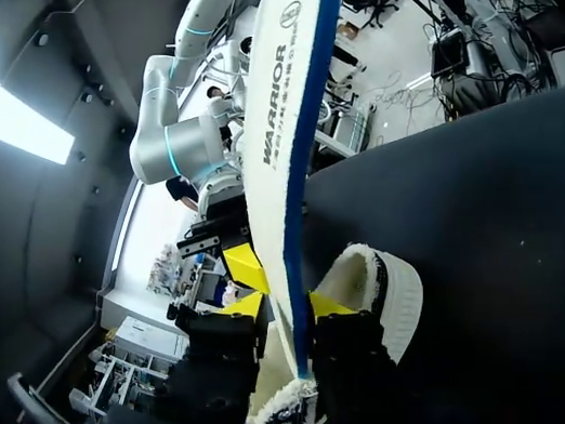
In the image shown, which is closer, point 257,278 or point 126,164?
point 257,278

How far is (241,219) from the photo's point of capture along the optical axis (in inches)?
8.76

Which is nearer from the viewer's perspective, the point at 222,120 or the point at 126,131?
the point at 222,120

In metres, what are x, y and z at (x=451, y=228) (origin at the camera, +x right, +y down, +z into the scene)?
(0.124, 0.012, 0.135)

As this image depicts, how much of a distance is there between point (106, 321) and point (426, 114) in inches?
224.09

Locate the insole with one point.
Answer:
[285,120]

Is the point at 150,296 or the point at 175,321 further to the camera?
the point at 150,296

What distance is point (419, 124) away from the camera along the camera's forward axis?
1.191 metres

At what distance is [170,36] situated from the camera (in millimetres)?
2810

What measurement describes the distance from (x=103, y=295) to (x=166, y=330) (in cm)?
150.0

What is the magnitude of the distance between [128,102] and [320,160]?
3463mm

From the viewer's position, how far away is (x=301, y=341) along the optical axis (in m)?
0.090

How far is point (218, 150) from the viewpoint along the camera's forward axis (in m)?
0.345

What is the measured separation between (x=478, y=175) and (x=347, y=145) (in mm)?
1580

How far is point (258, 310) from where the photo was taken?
0.095 meters

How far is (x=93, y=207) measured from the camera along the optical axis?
316.7cm

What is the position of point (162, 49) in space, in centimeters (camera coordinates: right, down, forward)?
(-213.8, -288.2, 287.1)

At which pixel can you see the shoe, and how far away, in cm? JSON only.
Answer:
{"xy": [377, 291], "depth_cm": 13.5}

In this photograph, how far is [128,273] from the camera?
3.806m
